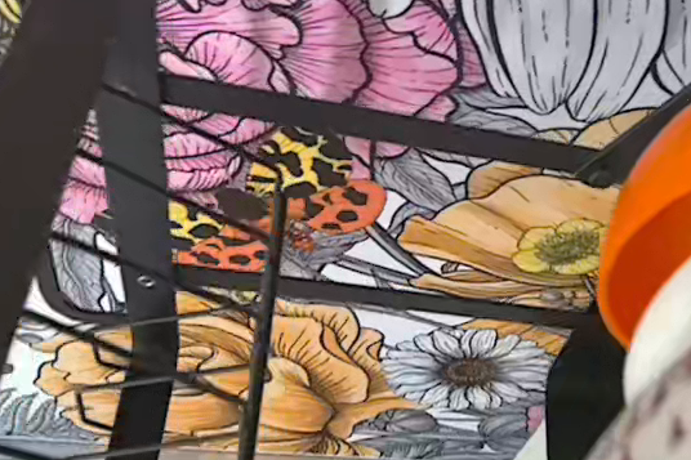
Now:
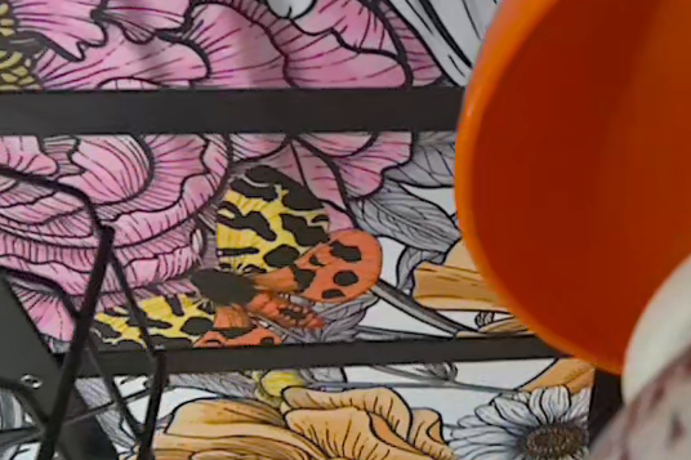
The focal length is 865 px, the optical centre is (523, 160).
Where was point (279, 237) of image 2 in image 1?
[304, 175]
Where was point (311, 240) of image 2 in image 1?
[330, 182]
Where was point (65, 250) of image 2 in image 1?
hidden
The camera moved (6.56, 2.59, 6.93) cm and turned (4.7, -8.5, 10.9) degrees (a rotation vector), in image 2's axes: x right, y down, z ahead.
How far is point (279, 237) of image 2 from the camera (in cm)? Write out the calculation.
In image 1: (304, 175)
Lens distortion: small
Corrected for the turn = (304, 175) rotated by (-4.7, 8.5, -10.9) degrees = (448, 273)
Disparity in x = 448 - 279 = 169 px
Pixels from centre = 448 - 523 = -75 px
Depth = (focal length * move right - pixels from centre * move ahead) / disparity = (865 * 6.56 - (-75) * 6.93) / 169 = (5674.4 - (-519.75)) / 169 = 6194.15 / 169 = 36.7 cm
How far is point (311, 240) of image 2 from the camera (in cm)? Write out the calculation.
In image 1: (330, 182)
Lens distortion: small
Corrected for the turn = (330, 182) rotated by (-4.7, 8.5, -10.9) degrees = (474, 275)
Disparity in x = 474 - 311 = 163 px
Pixels from centre = 474 - 523 = -49 px
Depth = (focal length * move right - pixels from centre * move ahead) / disparity = (865 * 6.56 - (-49) * 6.93) / 163 = (5674.4 - (-339.57)) / 163 = 6013.97 / 163 = 36.9 cm
